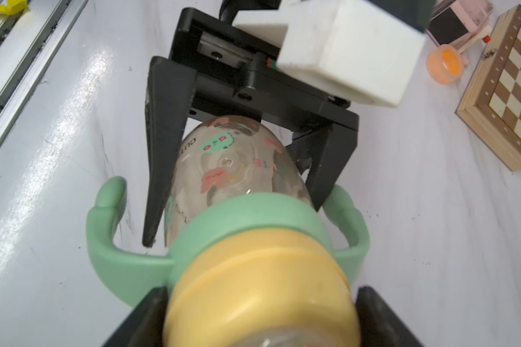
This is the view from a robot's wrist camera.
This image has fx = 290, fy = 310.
(1) in the cam frame, jaws up or down toward the yellow collar seen at [258, 296]
Solution: To aim directly at the yellow collar seen at [258, 296], the end effector must shift, in its own camera frame, up.
(2) distance camera the yellow collar seen at [258, 296]
Round it.
Solution: Along the camera's viewing axis, the yellow collar seen at [258, 296] is 7 cm out.
